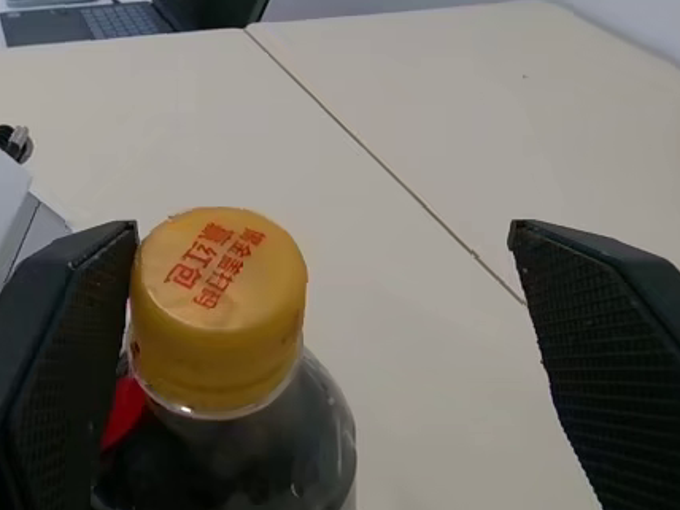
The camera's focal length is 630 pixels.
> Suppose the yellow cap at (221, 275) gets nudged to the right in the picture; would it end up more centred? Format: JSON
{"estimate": "yes"}
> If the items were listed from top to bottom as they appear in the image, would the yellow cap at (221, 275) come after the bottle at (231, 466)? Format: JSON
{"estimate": "no"}
